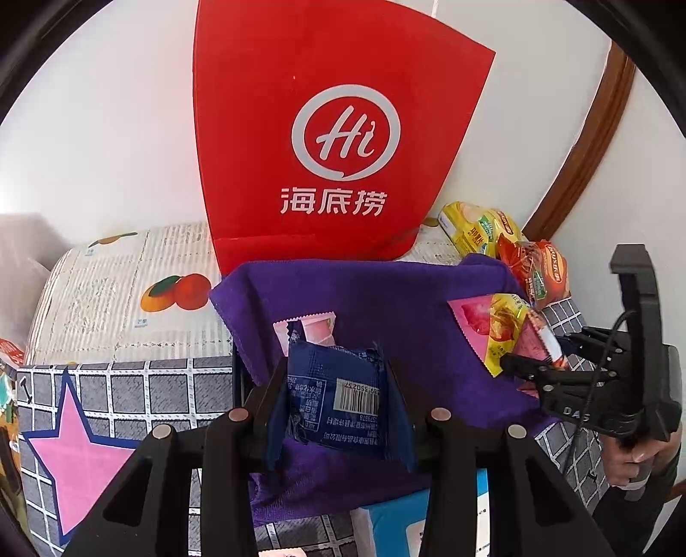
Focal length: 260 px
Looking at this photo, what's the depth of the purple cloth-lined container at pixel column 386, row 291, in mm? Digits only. 266
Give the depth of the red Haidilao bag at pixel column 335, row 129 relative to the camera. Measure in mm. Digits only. 163
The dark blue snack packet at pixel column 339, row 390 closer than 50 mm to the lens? No.
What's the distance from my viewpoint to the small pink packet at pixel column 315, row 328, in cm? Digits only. 21.8
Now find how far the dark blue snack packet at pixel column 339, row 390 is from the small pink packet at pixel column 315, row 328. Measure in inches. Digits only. 4.9
